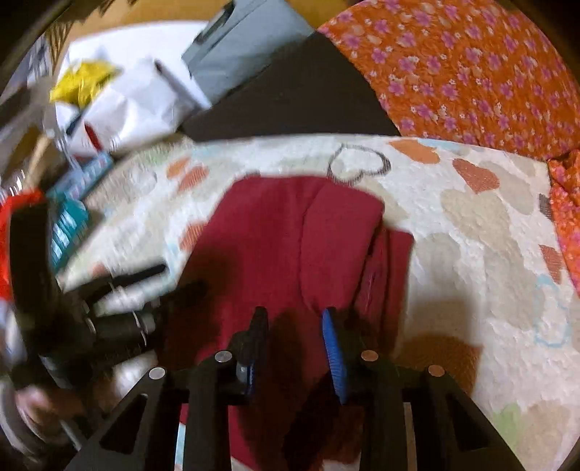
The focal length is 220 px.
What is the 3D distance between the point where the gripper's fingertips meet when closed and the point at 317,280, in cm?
3.0

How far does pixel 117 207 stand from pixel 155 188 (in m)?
0.15

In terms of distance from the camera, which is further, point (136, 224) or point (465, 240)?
point (136, 224)

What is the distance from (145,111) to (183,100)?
0.14 m

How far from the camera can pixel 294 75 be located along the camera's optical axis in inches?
14.75

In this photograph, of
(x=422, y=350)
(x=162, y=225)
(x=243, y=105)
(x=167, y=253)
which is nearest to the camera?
(x=422, y=350)

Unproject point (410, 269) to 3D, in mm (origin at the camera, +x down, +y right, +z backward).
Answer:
(13, 117, -199)

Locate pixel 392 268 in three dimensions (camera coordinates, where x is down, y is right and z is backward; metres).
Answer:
(0.009, 0.075, -0.155)

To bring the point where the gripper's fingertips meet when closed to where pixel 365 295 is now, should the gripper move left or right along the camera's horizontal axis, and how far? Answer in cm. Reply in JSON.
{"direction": "right", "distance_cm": 4.5}

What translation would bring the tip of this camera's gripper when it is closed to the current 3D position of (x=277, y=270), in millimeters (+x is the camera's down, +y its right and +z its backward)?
(-27, -11, -34)

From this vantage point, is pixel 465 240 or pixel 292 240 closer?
pixel 292 240

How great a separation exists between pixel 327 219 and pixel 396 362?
0.417 feet

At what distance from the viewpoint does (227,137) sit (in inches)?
22.25

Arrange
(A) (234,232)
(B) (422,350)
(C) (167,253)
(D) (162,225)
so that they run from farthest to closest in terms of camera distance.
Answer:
(D) (162,225) → (C) (167,253) → (A) (234,232) → (B) (422,350)

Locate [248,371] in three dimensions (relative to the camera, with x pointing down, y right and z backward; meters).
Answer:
(0.040, -0.015, -0.070)

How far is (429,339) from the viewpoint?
15.4 centimetres

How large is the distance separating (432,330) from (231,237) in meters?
0.19

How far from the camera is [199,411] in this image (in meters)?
0.05

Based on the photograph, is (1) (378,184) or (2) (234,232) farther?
(1) (378,184)

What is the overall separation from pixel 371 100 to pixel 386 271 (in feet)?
1.33

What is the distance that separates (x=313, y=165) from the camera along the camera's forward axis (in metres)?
0.34

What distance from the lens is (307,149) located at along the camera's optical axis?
0.39 meters

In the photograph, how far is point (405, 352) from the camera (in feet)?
0.51

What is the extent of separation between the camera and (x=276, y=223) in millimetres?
185

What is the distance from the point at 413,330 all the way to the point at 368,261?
8.2cm

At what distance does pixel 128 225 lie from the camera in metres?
0.40

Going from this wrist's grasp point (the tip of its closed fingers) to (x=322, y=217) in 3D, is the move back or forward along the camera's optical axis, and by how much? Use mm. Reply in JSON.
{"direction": "forward", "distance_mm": 41}
